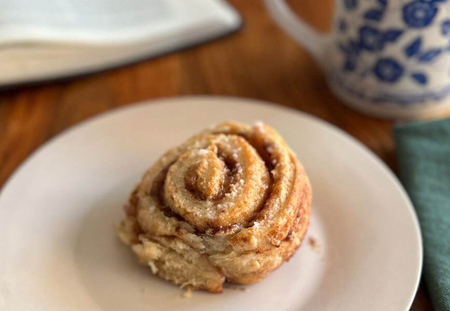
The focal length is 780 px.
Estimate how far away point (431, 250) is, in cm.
37.6
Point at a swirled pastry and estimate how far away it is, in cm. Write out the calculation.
Location: (219, 209)
Endpoints: (132, 249), (303, 168)
Apparent size = sqrt((303 - 132)^2 + (249 - 168)^2) = 189 px
Real size ≈ 8.8 cm
Distance from the camera = focal length * real size / apparent size = 780 * 8.8 / 189 = 36.3 cm
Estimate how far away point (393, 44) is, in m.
0.442
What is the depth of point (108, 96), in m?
0.498
